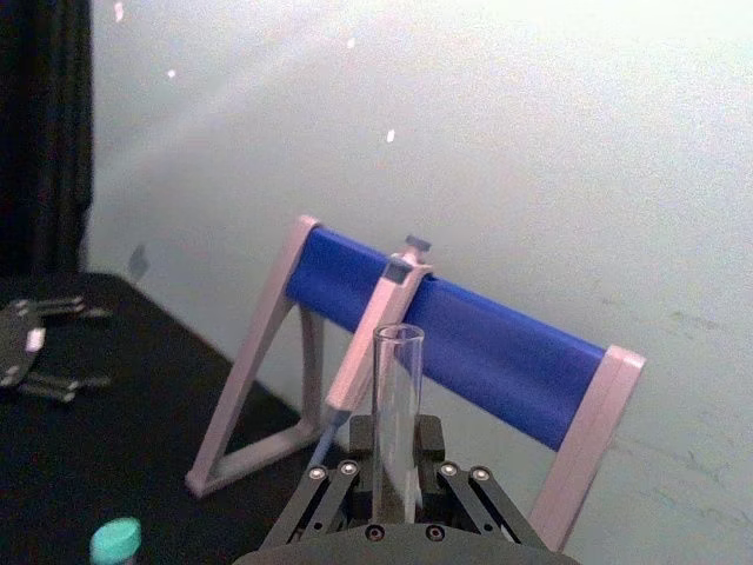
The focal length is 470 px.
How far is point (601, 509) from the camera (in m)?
0.390
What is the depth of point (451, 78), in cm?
43.3
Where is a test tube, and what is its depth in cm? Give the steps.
Location: (391, 420)
Edges: (372, 422), (417, 423)
Size in the image = sqrt((417 - 372)^2 + (423 - 422)^2) = 45 px
Physical size ≈ 1.4 cm
Distance = focal length * physical size / size in the image = 470 * 1.4 / 45 = 14.6 cm
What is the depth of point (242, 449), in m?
0.493
